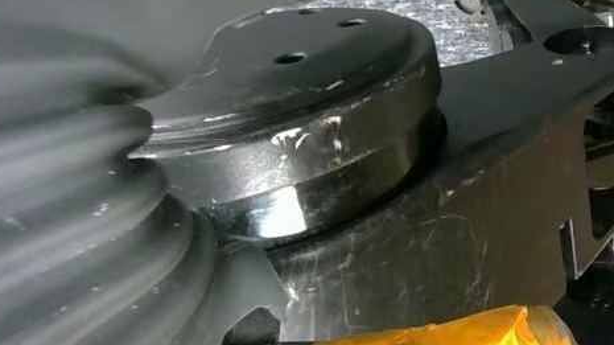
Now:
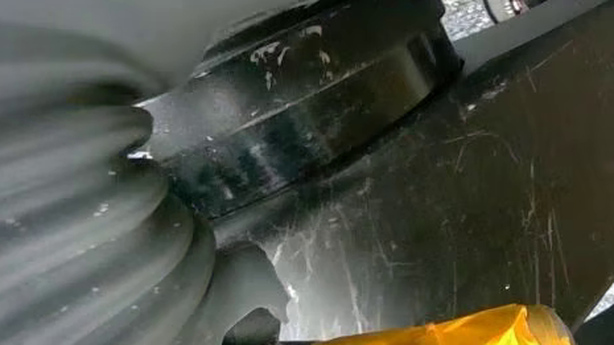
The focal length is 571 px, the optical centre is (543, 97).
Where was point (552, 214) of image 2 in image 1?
[491, 284]
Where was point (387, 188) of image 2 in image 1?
[363, 263]
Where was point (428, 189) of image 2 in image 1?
[397, 264]
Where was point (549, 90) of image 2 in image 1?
[517, 176]
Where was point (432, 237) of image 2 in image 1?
[390, 305]
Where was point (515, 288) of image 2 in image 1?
out of view
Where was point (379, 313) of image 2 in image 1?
out of view
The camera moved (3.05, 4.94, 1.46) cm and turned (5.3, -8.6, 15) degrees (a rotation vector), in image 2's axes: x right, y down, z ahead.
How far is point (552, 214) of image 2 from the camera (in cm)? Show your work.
In image 1: (491, 284)
Lens distortion: small
Corrected for the turn = (491, 284) rotated by (-5.3, 8.6, -15) degrees = (635, 341)
Shift in y = 341 - 214 = 127 px
Pixels from centre = 341 - 97 = 244 px
Depth = (focal length * move down - pixels from centre * move ahead) / shift = (571 * 4.94 - 244 * 1.46) / 127 = (2820.74 - 356.24) / 127 = 2464.5 / 127 = 19.4 cm
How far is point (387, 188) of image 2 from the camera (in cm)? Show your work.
In image 1: (363, 263)
Lens distortion: small
Corrected for the turn = (363, 263) rotated by (-5.3, 8.6, -15) degrees = (504, 346)
Shift in y = 346 - 188 = 158 px
Pixels from centre = 346 - 97 = 249 px
Depth = (focal length * move down - pixels from centre * move ahead) / shift = (571 * 4.94 - 249 * 1.46) / 158 = (2820.74 - 363.54) / 158 = 2457.2 / 158 = 15.6 cm
